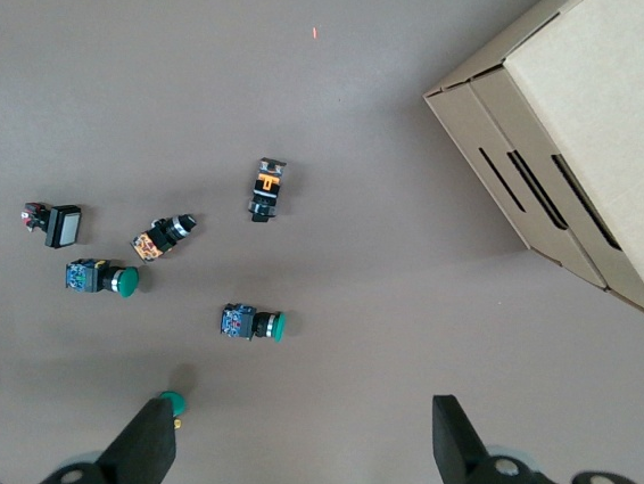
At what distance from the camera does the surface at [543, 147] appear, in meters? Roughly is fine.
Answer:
About 0.31 m.
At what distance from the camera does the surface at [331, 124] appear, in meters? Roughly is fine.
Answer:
About 0.53 m.
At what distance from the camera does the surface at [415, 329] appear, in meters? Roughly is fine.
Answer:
About 0.59 m.
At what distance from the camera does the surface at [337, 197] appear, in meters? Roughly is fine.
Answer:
About 0.55 m.
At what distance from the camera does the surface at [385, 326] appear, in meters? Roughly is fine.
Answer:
About 0.59 m.
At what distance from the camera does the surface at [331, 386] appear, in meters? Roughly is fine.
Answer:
About 0.62 m.
